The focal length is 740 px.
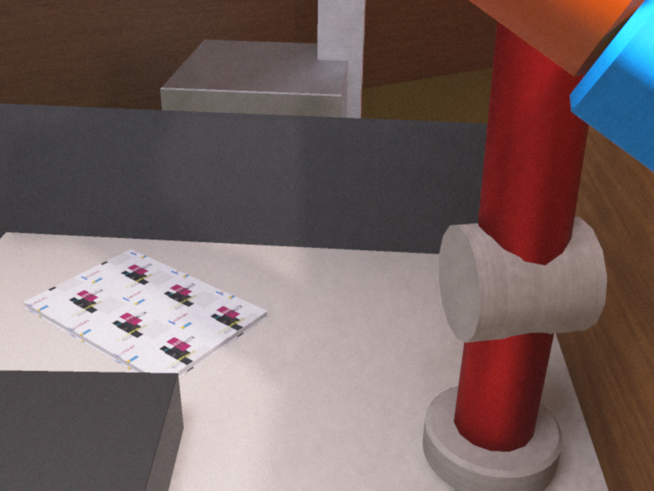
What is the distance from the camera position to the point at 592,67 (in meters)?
0.239

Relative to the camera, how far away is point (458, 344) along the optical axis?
804 millimetres

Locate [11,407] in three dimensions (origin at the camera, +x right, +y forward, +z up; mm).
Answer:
(-259, 608, -133)

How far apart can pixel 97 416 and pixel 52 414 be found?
3.7cm

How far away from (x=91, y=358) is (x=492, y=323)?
1.436ft

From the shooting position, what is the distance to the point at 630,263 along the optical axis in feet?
1.973

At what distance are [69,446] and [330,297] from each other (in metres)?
0.381

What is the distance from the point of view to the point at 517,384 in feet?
1.908

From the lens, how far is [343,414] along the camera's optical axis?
27.69 inches

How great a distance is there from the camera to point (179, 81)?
2.507 meters

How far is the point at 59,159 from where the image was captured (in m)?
0.949

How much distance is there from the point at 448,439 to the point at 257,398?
194mm

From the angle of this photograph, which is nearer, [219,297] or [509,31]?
[509,31]

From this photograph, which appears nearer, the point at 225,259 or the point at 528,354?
the point at 528,354

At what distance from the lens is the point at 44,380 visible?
0.638 m

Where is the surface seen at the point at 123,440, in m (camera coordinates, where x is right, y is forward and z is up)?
(-0.158, 0.577, -0.152)

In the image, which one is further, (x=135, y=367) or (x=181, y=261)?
(x=181, y=261)
